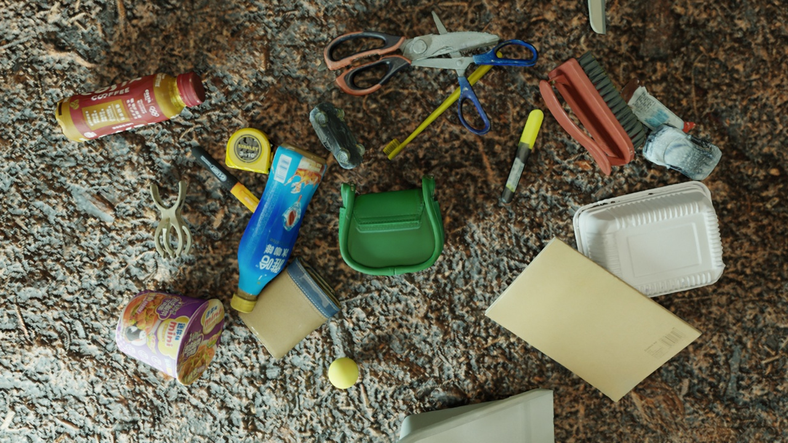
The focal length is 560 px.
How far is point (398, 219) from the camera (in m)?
0.673
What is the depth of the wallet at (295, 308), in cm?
74.5
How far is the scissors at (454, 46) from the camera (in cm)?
69.3
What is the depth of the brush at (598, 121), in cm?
68.3
